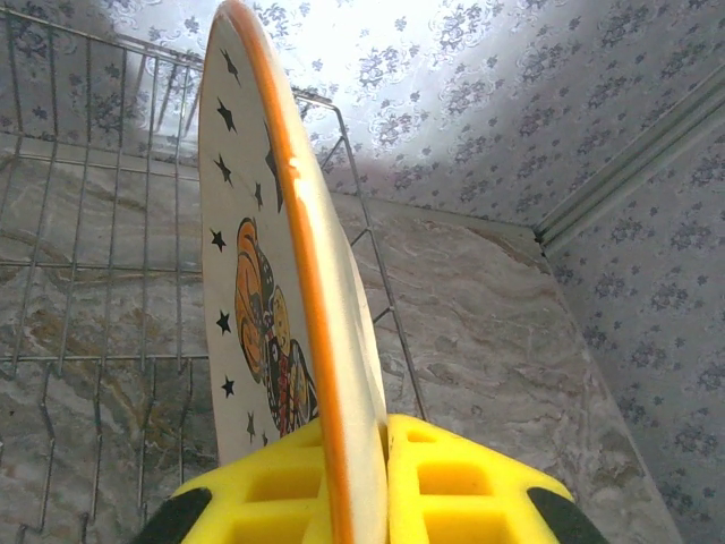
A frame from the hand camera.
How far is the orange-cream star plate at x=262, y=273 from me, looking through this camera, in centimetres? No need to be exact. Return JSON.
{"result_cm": 17}

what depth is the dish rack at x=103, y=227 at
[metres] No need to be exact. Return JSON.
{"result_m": 0.40}

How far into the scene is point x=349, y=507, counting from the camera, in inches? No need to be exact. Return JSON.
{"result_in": 2}

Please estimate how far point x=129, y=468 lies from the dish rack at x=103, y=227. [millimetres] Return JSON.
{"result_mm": 212}

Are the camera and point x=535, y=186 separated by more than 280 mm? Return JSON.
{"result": true}

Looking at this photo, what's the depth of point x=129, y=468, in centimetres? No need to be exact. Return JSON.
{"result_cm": 31}

